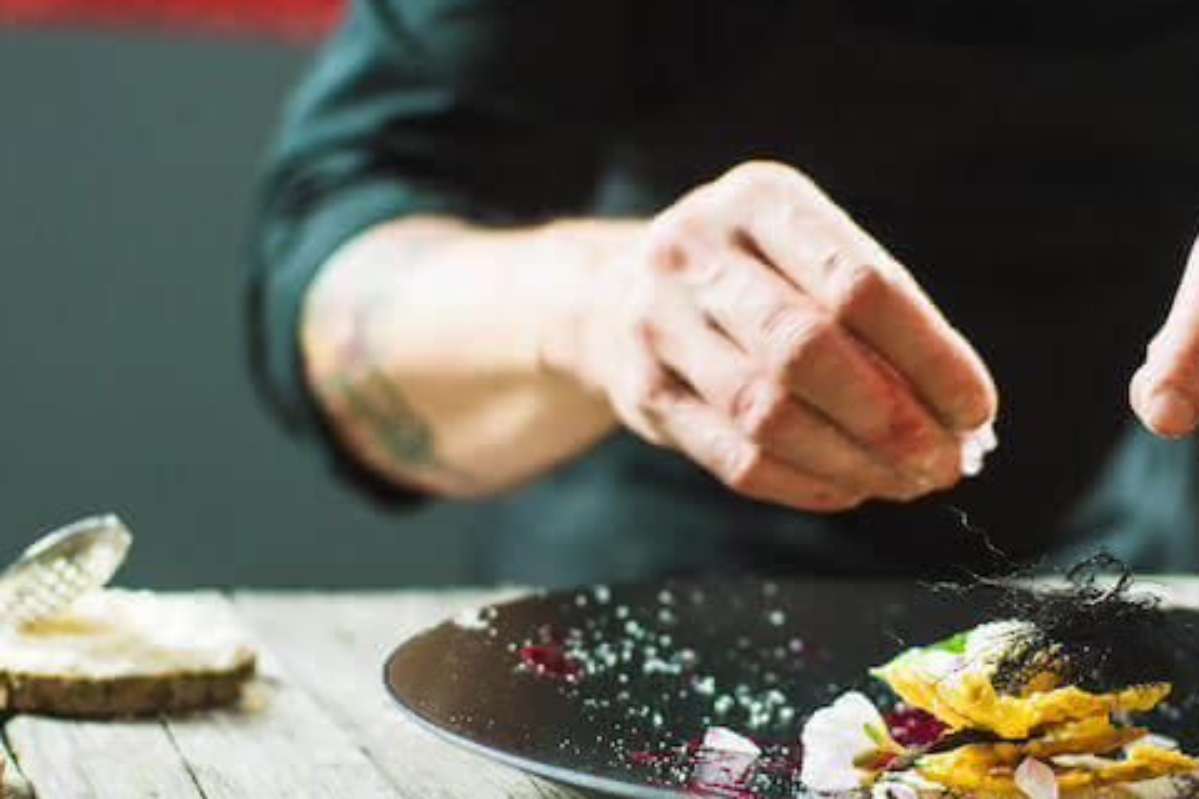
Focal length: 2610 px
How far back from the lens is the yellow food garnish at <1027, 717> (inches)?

27.0

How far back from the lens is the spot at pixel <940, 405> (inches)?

29.4

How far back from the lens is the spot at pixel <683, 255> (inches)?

30.4

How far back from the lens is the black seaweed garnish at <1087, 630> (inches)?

28.4

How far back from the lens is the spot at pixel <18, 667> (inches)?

31.0

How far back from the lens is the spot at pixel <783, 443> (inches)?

29.8

